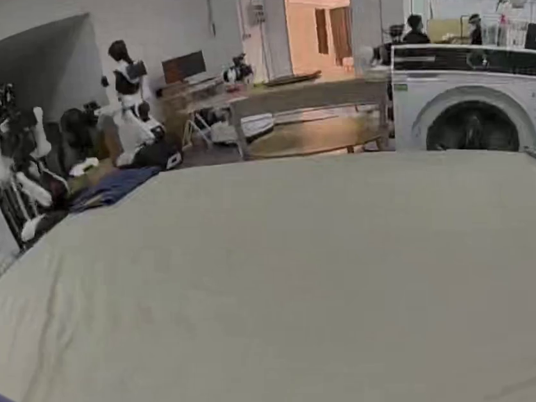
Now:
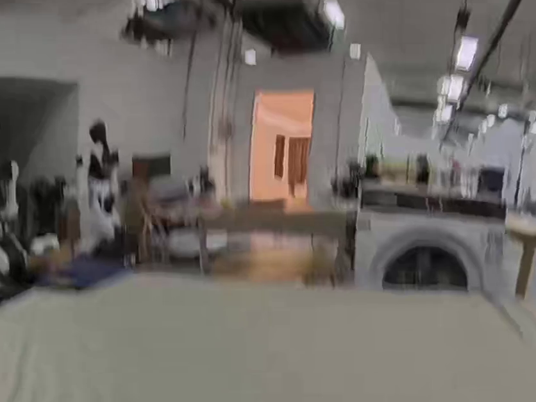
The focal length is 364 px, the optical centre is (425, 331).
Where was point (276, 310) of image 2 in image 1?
[302, 185]
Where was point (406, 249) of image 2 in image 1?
[448, 108]
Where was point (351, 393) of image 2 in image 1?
[363, 267]
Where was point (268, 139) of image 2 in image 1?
[304, 15]
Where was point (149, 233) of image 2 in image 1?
[191, 128]
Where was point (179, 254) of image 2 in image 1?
[223, 142]
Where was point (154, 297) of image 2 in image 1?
[182, 192]
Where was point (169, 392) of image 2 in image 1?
[185, 285]
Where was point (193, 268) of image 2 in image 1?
[233, 155]
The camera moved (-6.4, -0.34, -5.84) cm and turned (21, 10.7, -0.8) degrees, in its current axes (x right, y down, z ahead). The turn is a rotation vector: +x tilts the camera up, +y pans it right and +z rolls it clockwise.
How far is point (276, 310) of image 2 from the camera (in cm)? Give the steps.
Same point in image 1: (302, 185)
Lens distortion: too large to triangulate
Depth by eye ~ 79.2 cm
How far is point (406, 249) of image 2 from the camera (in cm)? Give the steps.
Same point in image 1: (448, 108)
Lens distortion: too large to triangulate
Depth by eye ~ 141.1 cm
